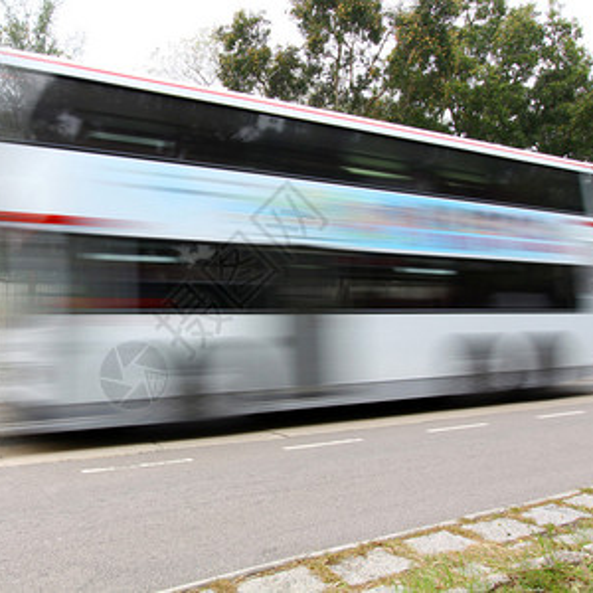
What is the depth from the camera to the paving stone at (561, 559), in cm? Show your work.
Edge pixels: (526, 565), (587, 554)
Actual size across the view ≈ 32.3 cm
Size in the image = √((587 − 526)² + (565 − 554)²) = 62 px
Focal length ≈ 570 px
Distance = focal length × actual size ÷ size in the image = 570 × 32.3 ÷ 62 = 297.0 cm
